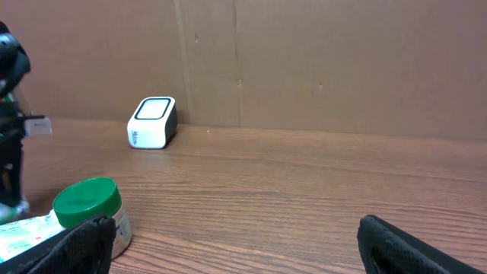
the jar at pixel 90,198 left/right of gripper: Left.
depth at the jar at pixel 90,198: 11.0 inches.
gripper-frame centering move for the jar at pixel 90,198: Left 6.8 inches; down 4.3 inches.
